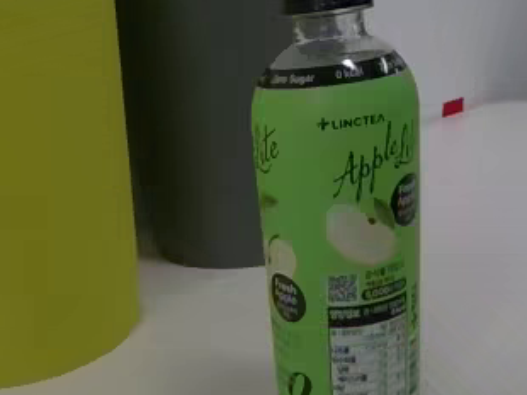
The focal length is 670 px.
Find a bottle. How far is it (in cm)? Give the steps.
Location: (335, 133)
Edges: (258, 202), (418, 199)
Size in the image = √((418 - 258)² + (202 - 199)²) = 160 px
True size ≈ 6.1 cm
Depth = focal length · true size / size in the image = 670 · 6.1 / 160 = 25.5 cm
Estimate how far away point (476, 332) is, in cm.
37.9
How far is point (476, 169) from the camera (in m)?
0.652
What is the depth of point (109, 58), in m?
0.379
